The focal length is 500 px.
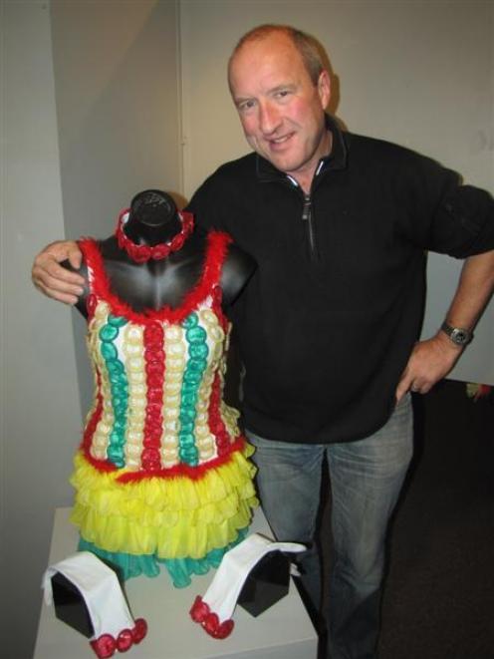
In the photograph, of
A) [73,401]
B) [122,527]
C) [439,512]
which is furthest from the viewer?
[439,512]

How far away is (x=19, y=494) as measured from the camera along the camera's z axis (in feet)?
4.58

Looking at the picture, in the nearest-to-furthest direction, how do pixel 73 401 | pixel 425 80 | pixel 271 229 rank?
pixel 271 229 → pixel 73 401 → pixel 425 80

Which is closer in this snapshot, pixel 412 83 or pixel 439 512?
pixel 412 83

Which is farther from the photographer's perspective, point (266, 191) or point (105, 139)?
point (105, 139)

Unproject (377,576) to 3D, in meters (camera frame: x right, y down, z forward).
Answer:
(0.35, 0.67, 1.34)

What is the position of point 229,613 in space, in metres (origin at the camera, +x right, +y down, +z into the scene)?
(-0.03, 0.51, 0.90)

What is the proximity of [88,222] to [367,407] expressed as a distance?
882 millimetres

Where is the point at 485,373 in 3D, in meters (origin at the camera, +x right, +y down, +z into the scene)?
(0.91, 0.17, 1.90)

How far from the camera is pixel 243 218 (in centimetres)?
113

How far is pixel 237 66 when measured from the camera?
0.96 metres

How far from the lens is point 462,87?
5.69 ft

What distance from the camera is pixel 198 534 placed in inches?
36.3

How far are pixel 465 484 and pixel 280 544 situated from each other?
2007mm

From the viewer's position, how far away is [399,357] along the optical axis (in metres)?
1.21

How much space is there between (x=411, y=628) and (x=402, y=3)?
216cm

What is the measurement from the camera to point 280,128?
3.22ft

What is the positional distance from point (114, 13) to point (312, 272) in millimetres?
1012

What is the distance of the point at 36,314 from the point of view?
1.28 m

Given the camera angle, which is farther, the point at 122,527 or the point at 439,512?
the point at 439,512

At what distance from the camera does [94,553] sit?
0.93 meters

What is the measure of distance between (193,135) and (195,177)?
0.17 meters

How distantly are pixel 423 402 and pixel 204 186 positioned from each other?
8.35 ft
